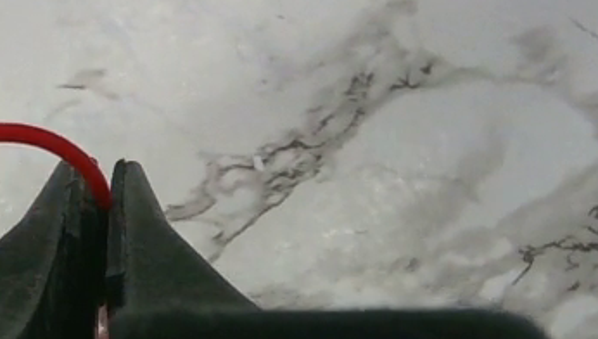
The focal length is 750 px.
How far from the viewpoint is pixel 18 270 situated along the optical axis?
0.086m

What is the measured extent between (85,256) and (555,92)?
0.191 metres

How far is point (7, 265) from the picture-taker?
8.8 centimetres

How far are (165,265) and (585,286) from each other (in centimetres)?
20.1

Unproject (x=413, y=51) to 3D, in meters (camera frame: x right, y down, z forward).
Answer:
(0.035, -0.037, 0.244)

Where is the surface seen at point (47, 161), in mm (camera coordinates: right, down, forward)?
(-79, -2, 229)

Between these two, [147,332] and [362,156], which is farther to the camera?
[362,156]

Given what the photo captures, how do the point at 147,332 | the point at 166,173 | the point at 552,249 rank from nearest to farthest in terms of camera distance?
the point at 147,332, the point at 166,173, the point at 552,249

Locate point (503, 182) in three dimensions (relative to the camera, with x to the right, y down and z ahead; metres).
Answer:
(0.062, 0.003, 0.254)

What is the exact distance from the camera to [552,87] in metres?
0.253

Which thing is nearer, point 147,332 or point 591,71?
point 147,332

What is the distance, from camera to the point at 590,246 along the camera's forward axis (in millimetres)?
261

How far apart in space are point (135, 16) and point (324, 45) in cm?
6.0

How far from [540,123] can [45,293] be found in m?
0.202

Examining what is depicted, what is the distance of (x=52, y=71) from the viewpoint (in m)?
0.225

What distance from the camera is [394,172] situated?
0.248 meters

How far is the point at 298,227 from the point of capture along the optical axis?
0.245 metres

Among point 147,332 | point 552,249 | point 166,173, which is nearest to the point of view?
point 147,332

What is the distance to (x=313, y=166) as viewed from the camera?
0.243 m

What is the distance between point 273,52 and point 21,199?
0.303 feet

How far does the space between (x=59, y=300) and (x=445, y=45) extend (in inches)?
7.30

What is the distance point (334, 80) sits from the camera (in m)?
0.241

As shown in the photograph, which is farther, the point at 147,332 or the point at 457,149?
the point at 457,149
